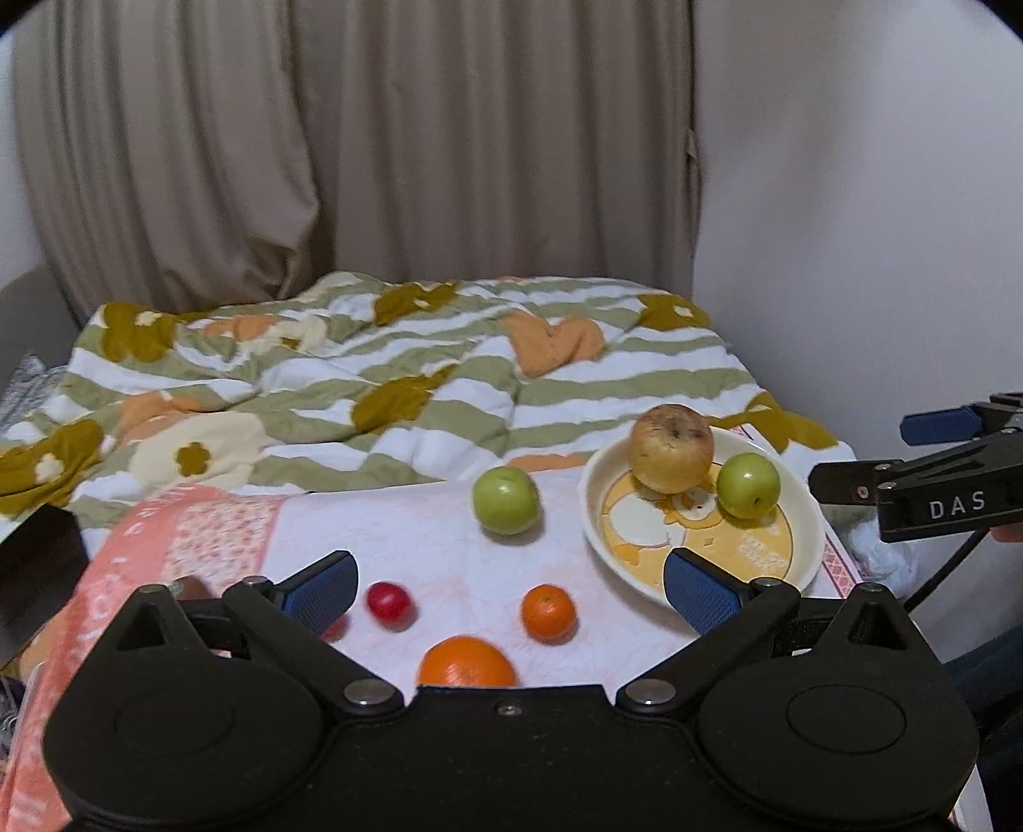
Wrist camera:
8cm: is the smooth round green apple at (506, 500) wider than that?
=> No.
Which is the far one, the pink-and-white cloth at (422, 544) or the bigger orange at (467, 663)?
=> pink-and-white cloth
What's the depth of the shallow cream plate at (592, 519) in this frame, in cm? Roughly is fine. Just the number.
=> 34
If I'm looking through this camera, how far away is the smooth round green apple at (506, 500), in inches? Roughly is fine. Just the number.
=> 14
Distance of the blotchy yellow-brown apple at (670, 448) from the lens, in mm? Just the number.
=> 349
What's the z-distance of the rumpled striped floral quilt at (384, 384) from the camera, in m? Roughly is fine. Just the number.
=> 0.85
